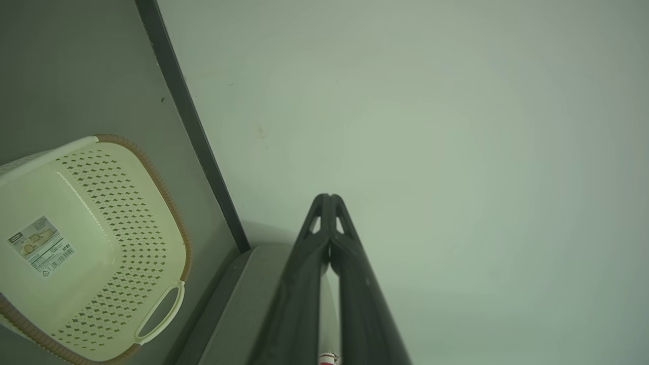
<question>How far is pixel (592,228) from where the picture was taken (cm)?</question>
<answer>60.9 cm</answer>
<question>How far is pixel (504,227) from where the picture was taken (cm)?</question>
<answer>67.1 cm</answer>
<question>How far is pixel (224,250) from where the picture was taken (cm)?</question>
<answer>82.4 cm</answer>
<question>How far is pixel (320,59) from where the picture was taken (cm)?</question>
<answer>54.7 cm</answer>
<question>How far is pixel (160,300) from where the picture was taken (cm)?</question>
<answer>43.1 cm</answer>
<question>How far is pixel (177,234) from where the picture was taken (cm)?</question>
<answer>44.5 cm</answer>
